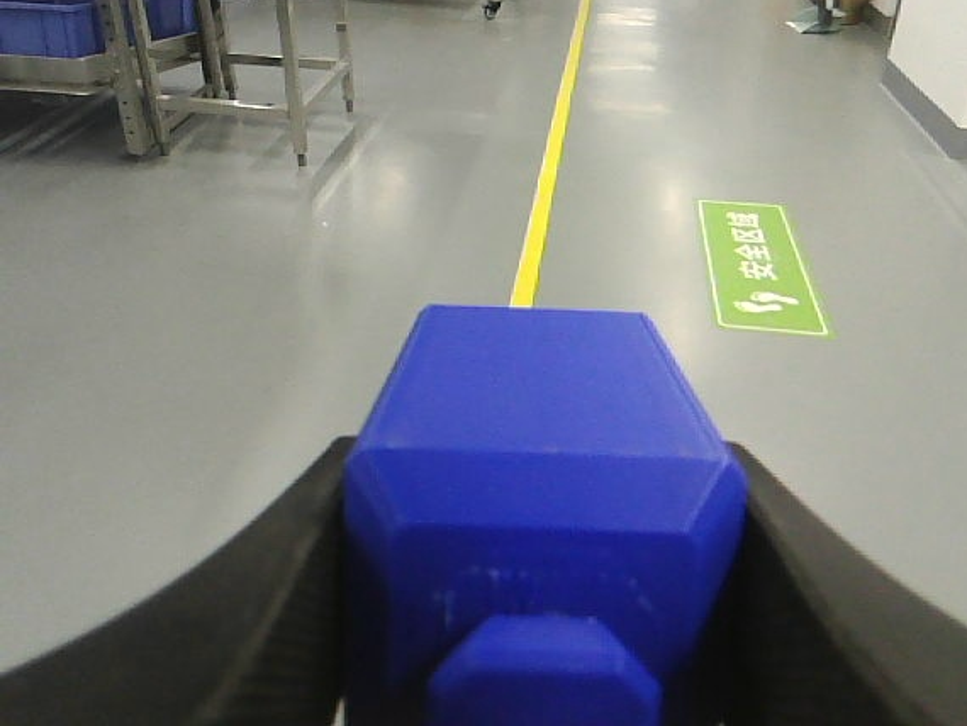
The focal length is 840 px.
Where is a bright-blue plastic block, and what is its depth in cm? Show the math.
Location: (526, 670)
Edges: (436, 670), (645, 670)
Apparent size = 645 − 436 = 209 px
True size ≈ 2.0 cm
Distance from the camera = focal length × true size ÷ apparent size = 840 × 2.0 ÷ 209 = 8.0 cm
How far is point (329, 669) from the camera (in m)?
0.09
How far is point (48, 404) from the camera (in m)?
1.67
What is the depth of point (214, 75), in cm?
319.4
